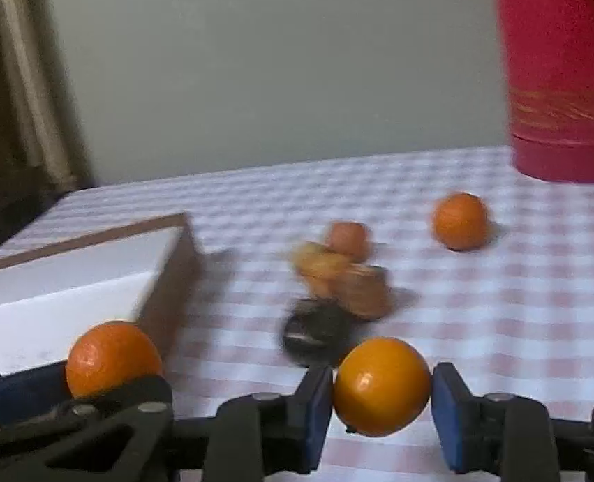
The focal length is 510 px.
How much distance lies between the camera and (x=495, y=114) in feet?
1.753

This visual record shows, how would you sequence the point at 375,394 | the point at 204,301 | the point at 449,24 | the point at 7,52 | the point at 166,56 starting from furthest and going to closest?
the point at 7,52, the point at 166,56, the point at 449,24, the point at 204,301, the point at 375,394

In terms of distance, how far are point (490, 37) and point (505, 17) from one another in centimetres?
11.1

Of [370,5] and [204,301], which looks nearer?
[204,301]

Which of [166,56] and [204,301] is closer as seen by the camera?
[204,301]

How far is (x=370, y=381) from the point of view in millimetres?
132

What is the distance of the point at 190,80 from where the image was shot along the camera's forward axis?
692mm

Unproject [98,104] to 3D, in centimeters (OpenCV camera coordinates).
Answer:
(-33.1, -21.9, 78.8)

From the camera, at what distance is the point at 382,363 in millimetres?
134

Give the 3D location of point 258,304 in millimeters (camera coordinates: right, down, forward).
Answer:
(-26, 42, 347)

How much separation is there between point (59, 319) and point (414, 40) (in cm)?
45.7

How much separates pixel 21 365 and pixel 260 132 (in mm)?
440

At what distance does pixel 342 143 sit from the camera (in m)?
0.635

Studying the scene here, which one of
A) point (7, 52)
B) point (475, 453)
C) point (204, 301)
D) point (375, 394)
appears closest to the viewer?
point (475, 453)

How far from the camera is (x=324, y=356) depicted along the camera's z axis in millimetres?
260

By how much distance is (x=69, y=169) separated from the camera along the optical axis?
85.3 centimetres

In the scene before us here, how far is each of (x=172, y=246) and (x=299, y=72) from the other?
34.3 centimetres

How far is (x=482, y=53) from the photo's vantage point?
0.512 meters

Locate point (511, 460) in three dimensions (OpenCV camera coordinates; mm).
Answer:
(32, 34, 70)

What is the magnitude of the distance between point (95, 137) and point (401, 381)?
813mm

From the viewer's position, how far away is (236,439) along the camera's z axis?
0.081m

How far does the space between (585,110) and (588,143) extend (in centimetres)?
2.8

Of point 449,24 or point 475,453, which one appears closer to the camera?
point 475,453
